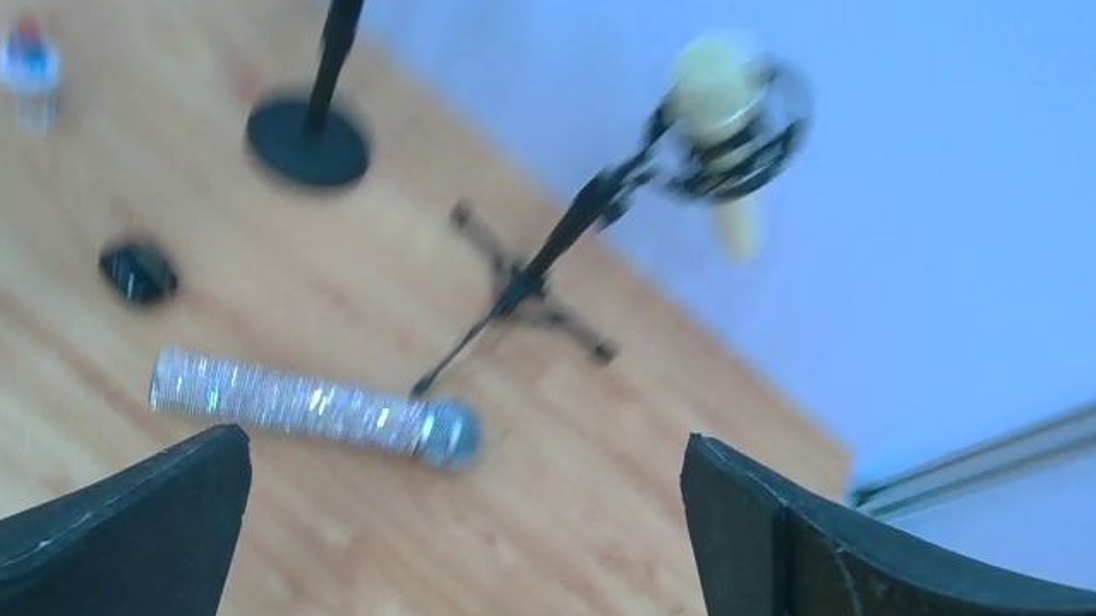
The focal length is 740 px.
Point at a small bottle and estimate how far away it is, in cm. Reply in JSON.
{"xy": [26, 50], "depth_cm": 52.0}
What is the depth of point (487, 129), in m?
0.75
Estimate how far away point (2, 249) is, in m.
0.51
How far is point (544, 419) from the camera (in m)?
0.63
